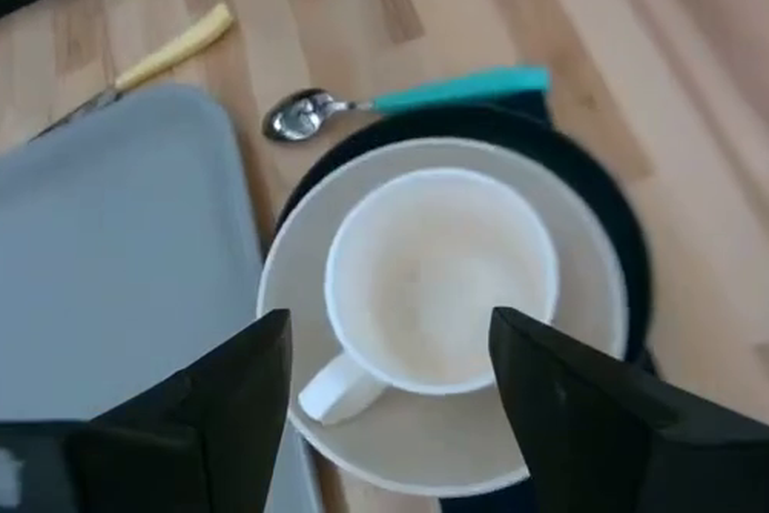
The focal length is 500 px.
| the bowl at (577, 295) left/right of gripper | Right. |
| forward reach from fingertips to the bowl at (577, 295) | 9.2cm. |
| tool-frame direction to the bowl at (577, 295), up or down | Down. |
